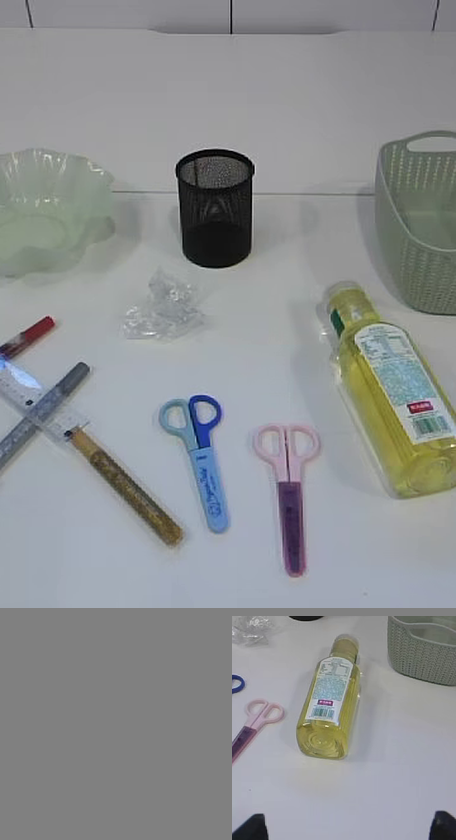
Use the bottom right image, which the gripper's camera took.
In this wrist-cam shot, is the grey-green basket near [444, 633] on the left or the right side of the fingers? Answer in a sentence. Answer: From the hand's current position, the grey-green basket near [444, 633] is to the right.
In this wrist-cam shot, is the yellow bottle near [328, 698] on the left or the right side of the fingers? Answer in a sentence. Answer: From the hand's current position, the yellow bottle near [328, 698] is to the left.
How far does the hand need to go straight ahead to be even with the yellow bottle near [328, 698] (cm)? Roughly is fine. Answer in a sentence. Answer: Depth-wise, along the approach, the yellow bottle near [328, 698] lies in front of the fingers by 29 centimetres.
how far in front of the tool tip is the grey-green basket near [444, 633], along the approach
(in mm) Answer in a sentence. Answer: Looking down the gripper's axis, the fingertips are behind the grey-green basket near [444, 633] by 351 millimetres.
